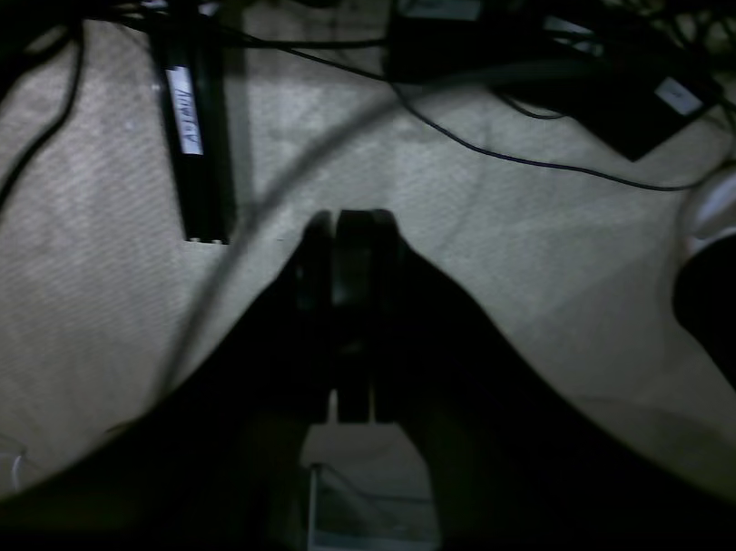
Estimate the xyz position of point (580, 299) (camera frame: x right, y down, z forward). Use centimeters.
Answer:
(27.4, 3.1, 63.0)

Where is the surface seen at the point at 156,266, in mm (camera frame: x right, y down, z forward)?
(-243, -10, 583)

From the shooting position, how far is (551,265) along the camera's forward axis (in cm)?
59.5

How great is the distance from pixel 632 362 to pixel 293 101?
58.8 cm

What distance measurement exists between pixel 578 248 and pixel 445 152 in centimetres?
20.6

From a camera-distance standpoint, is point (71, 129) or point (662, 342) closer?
point (71, 129)

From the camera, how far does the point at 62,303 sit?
0.623 metres

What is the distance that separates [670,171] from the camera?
1.704 feet

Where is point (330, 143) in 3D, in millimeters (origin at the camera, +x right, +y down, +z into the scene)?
(-37, -133, 501)

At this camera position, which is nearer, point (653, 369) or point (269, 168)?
point (269, 168)

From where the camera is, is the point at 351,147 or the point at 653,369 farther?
the point at 653,369

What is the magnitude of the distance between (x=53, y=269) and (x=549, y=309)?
60.4 cm

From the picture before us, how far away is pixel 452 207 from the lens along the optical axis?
0.547 m

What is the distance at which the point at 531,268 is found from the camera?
598mm

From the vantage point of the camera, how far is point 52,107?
45.4cm

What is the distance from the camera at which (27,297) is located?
2.025 ft

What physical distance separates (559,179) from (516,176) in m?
0.047

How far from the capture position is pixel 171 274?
0.590 meters

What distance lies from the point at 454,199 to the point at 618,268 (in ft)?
0.757

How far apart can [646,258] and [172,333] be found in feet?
1.973

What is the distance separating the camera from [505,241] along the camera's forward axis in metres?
0.576
